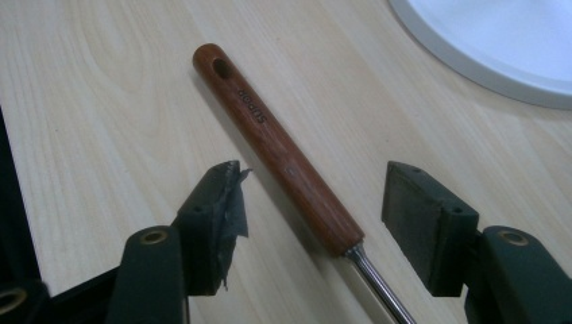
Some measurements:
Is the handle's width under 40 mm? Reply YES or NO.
YES
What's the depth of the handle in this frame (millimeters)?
132 mm
